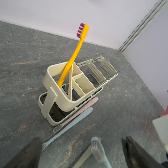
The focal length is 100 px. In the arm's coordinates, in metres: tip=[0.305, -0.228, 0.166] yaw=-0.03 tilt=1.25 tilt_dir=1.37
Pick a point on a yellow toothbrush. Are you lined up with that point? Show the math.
Yellow toothbrush: at (75, 53)
Going straight down, the gripper lands at: (46, 163)
Gap right in the picture ≈ -0.009 m (as if seen from straight overhead; perspective puts the point's pixel right of the landing spot)
Gap up in the picture ≈ 0.153 m
Picture right, in the arm's axes = (cos(yaw), sin(yaw)) = (cos(-0.03), sin(-0.03)) = (1.000, -0.030)
Picture up, in the arm's axes = (-sin(yaw), cos(yaw)) = (0.030, 1.000)
Move = gap right · picture right + gap up · picture up = -0.009 · (1.000, -0.030) + 0.153 · (0.030, 1.000) = (-0.004, 0.153) m
Goal = tip + move = (0.305, -0.228) + (-0.004, 0.153) = (0.301, -0.075) m
Length of the move = √((-0.004)² + 0.153²) = 0.153 m
Lined up (within 0.02 m)? 0.153 ≥ 0.02, so no
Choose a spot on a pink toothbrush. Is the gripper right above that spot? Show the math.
Pink toothbrush: at (84, 107)
Going straight down, the gripper lands at: (46, 163)
Gap right in the picture ≈ 0.083 m
Gap up in the picture ≈ 0.135 m
Picture right, in the arm's axes = (cos(yaw), sin(yaw)) = (cos(-0.03), sin(-0.03)) = (1.000, -0.030)
Picture up, in the arm's axes = (-sin(yaw), cos(yaw)) = (0.030, 1.000)
Move = gap right · picture right + gap up · picture up = 0.083 · (1.000, -0.030) + 0.135 · (0.030, 1.000) = (0.087, 0.133) m
Goal = tip + move = (0.305, -0.228) + (0.087, 0.133) = (0.392, -0.095) m
Length of the move = √(0.087² + 0.133²) = 0.159 m
Lined up (within 0.02 m)? 0.159 ≥ 0.02, so no
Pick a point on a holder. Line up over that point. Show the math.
Holder: at (60, 94)
Going straight down, the gripper lands at: (46, 163)
Gap right in the picture ≈ -0.018 m (as if seen from straight overhead; perspective puts the point's pixel right of the landing spot)
Gap up in the picture ≈ 0.075 m
Picture right, in the arm's axes = (cos(yaw), sin(yaw)) = (cos(-0.03), sin(-0.03)) = (1.000, -0.030)
Picture up, in the arm's axes = (-sin(yaw), cos(yaw)) = (0.030, 1.000)
Move = gap right · picture right + gap up · picture up = -0.018 · (1.000, -0.030) + 0.075 · (0.030, 1.000) = (-0.016, 0.076) m
Goal = tip + move = (0.305, -0.228) + (-0.016, 0.076) = (0.289, -0.152) m
Length of the move = √((-0.016)² + 0.076²) = 0.078 m
Lined up before the move (within 0.02 m)? 0.078 ≥ 0.02, so no
